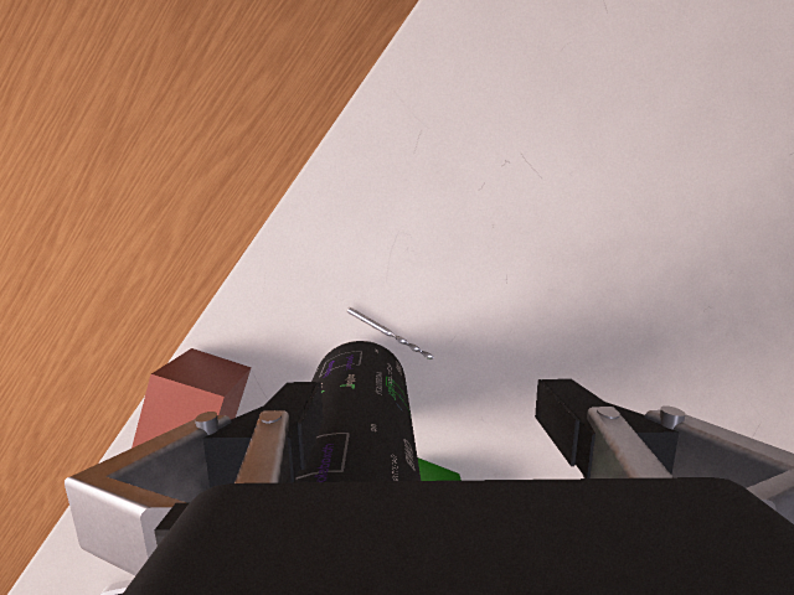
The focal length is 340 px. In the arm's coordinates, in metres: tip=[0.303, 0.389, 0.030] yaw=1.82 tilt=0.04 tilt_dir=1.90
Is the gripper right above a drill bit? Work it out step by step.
Drill bit: at (387, 331)
Where the gripper would land: (407, 318)
Offset right in the picture ~ -0.011 m
Offset up in the picture ~ -0.007 m
Picture right, in the arm's axes = (cos(yaw), sin(yaw)) = (cos(1.82), sin(1.82)) = (-0.247, 0.969)
Picture up, in the arm's axes = (-sin(yaw), cos(yaw)) = (-0.969, -0.247)
Move = offset right * picture right + offset up * picture up = -0.011 * (-0.247, 0.969) + (-0.007) * (-0.969, -0.247) = (0.009, -0.009) m
Goal = tip + move = (0.303, 0.389) + (0.009, -0.009) = (0.312, 0.380) m
Length of the move = sqrt(0.009**2 + (-0.009)**2) = 0.013 m
Lined up (within 0.02 m)? 0.013 < 0.02, so yes
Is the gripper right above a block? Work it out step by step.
Block: at (190, 392)
Where the gripper would land: (407, 318)
Offset right in the picture ~ -0.107 m
Offset up in the picture ~ -0.026 m
Picture right, in the arm's axes = (cos(yaw), sin(yaw)) = (cos(1.82), sin(1.82)) = (-0.247, 0.969)
Picture up, in the arm's axes = (-sin(yaw), cos(yaw)) = (-0.969, -0.247)
Move = offset right * picture right + offset up * picture up = -0.107 * (-0.247, 0.969) + (-0.026) * (-0.969, -0.247) = (0.052, -0.097) m
Goal = tip + move = (0.303, 0.389) + (0.052, -0.097) = (0.355, 0.292) m
Length of the move = sqrt(0.052**2 + (-0.097)**2) = 0.110 m
Lined up (within 0.02 m)? 0.110 >= 0.02, so no
